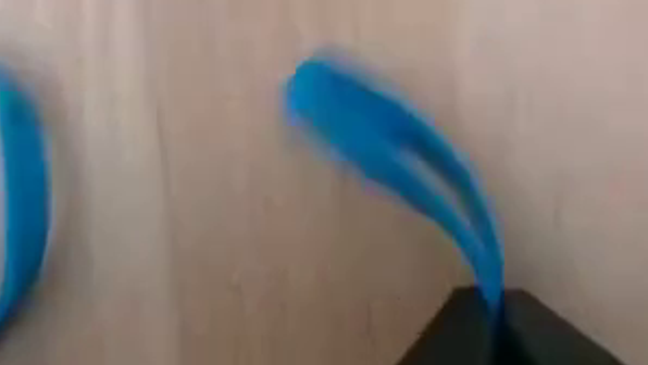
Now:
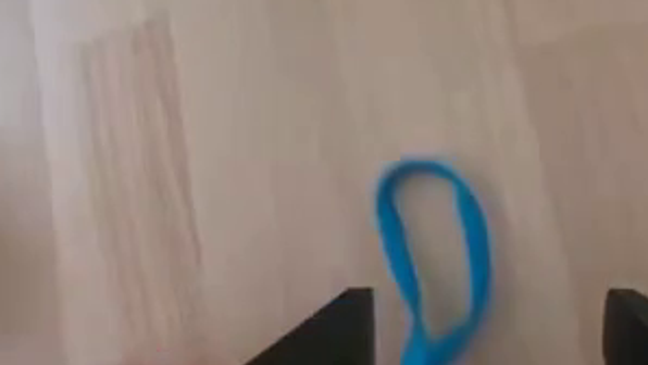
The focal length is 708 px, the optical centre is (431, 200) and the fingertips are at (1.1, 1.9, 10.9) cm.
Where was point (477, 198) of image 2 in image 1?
[37, 113]
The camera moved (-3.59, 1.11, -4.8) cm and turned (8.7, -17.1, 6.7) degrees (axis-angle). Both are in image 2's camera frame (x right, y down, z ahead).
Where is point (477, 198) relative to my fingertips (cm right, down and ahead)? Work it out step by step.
Same point in image 1: (37, 113)
Lens distortion: small
With the camera's turn undone = (37, 113) rotated by (-8.7, 17.1, -6.7) degrees = (281, 255)
Shift in x = 281 - 477 = -196 px
Pixels from centre = 281 - 431 = -150 px
Depth = (focal length × move right - pixels from centre × move ahead) / shift = (708 × (-3.59) - (-150) × (-4.8)) / (-196) = (-2541.72 - 720) / (-196) = -3261.72 / (-196) = 16.6 cm
Right of the camera = (x - centre x) × depth / focal length = (477 - 431) × 16.6 / 708 = 1.1 cm
Down from the camera = (y - centre y) × depth / focal length = (198 - 200) × 16.6 / 708 = 0.0 cm
Offset = (right, down, depth) - fingertips = (1.1, 0.0, 16.6) - (1.1, 1.9, 10.9) = (0.0, -1.9, 5.7) cm
Between the fingers? no
